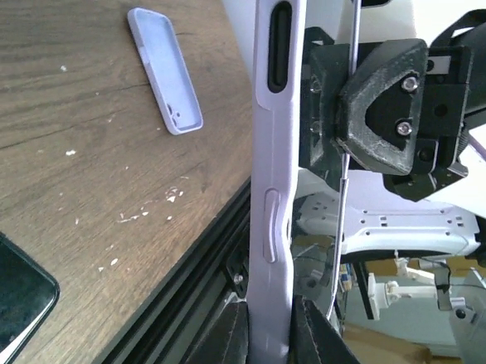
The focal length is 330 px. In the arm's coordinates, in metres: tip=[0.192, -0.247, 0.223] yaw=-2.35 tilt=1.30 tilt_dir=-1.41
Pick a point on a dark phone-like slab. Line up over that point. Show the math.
Dark phone-like slab: at (21, 303)
Where the gripper would land: left of the image
Gap right in the image ~ 0.038 m
Gap up in the image ~ 0.025 m
Image right, in the arm's axes = (cos(yaw), sin(yaw)) = (cos(-2.35), sin(-2.35)) = (-0.703, -0.711)
Image up, in the arm's axes = (-sin(yaw), cos(yaw)) = (0.711, -0.703)
Move = gap right * image right + gap up * image up = 0.038 * (-0.703, -0.711) + 0.025 * (0.711, -0.703) = (-0.009, -0.045) m
Target = tip + move = (0.192, -0.247) + (-0.009, -0.045) = (0.183, -0.292) m
Length of the move = sqrt((-0.009)**2 + (-0.045)**2) = 0.046 m
Lined up to begin with (within 0.02 m)? 0.046 >= 0.02, so no
